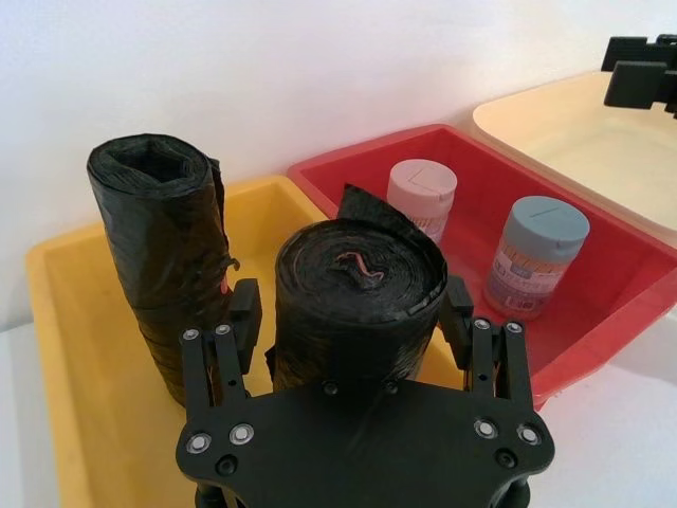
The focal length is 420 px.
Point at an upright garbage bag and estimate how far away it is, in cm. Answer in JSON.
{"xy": [357, 277], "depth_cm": 12.4}
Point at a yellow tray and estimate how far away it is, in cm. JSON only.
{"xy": [65, 318], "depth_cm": 24.9}
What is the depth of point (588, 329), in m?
0.321
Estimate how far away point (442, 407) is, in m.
0.111
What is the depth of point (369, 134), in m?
0.389
